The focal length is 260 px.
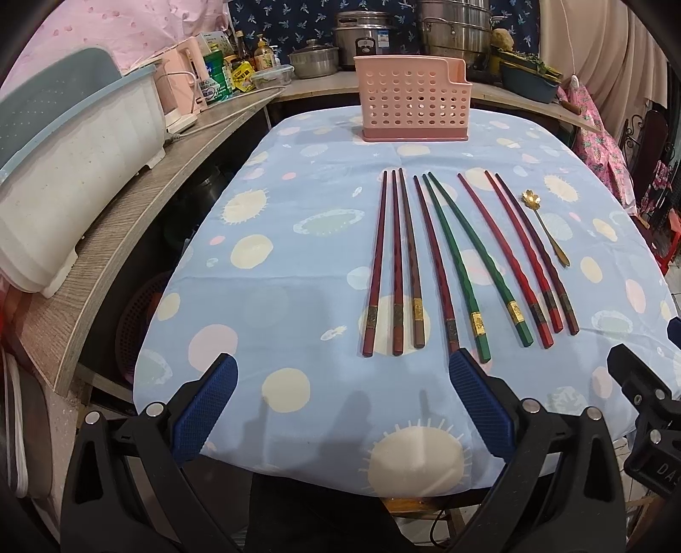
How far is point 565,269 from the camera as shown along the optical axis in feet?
0.63

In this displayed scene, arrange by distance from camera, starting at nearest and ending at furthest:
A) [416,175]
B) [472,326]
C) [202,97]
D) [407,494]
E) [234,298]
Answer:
1. [407,494]
2. [472,326]
3. [234,298]
4. [416,175]
5. [202,97]

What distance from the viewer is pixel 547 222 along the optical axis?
0.23 metres

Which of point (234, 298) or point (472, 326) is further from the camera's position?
point (234, 298)

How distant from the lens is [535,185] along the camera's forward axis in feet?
0.91

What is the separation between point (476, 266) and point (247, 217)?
0.842 feet

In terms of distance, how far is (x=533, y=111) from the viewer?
0.51 metres

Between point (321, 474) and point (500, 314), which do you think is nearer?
point (321, 474)

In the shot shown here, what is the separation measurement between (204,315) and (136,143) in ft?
1.02

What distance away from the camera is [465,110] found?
0.33 meters

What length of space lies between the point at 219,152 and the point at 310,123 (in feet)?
0.86

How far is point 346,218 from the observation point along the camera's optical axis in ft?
0.89

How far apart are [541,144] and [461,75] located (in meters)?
0.22

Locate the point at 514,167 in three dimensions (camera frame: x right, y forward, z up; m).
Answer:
(0.259, 0.304, 0.162)

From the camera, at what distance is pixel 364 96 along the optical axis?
0.33 m

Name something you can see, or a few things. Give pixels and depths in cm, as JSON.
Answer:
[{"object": "pink perforated utensil holder", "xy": [413, 100], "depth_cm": 32.4}, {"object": "blue spotted tablecloth", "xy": [298, 272], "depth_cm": 23.3}]

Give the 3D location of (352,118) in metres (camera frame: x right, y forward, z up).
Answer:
(0.022, 0.476, 0.330)

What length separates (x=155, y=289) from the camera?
51.5 centimetres
